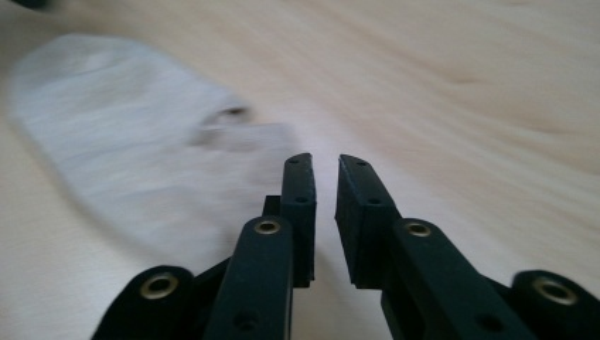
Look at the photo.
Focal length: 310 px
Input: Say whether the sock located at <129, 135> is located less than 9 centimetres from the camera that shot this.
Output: No.
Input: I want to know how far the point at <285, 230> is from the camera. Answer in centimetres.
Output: 6.9 centimetres.
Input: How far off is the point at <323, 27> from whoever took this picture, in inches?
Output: 7.8 inches.
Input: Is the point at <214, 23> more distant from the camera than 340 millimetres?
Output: No.
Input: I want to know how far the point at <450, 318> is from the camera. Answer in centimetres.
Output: 4.7 centimetres.
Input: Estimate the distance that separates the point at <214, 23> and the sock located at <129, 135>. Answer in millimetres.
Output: 98 millimetres.
